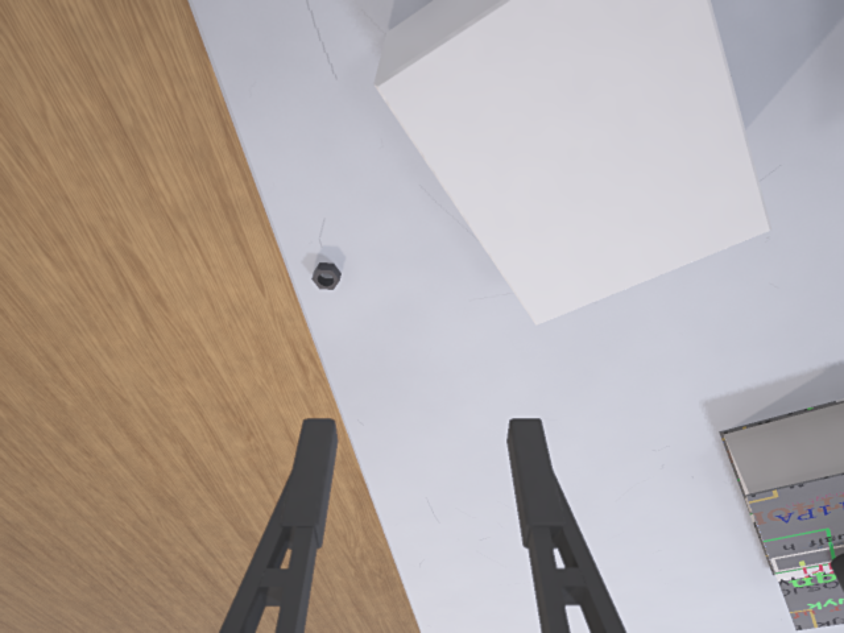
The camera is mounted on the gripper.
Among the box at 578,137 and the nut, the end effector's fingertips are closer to the box.
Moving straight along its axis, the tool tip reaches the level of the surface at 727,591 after 4.6 inches.
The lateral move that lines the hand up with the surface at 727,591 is 8.6 inches right.
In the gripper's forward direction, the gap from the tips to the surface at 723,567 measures 4.5 inches.
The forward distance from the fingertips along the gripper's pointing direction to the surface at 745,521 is 4.3 inches.
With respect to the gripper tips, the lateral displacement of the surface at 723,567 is 8.0 inches right.
